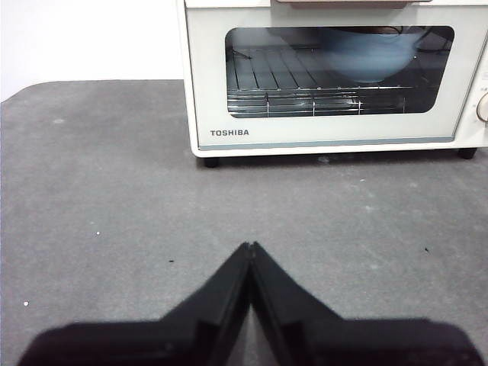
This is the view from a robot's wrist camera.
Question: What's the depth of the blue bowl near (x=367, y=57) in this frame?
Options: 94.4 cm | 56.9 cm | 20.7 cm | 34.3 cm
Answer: 34.3 cm

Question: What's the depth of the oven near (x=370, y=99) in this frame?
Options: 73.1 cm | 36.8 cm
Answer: 36.8 cm

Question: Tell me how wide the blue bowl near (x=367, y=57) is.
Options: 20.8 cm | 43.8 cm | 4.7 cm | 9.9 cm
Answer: 4.7 cm

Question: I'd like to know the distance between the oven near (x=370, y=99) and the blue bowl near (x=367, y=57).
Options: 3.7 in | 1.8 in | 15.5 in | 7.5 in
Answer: 1.8 in

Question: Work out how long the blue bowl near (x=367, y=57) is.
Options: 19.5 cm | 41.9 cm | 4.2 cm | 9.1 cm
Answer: 9.1 cm

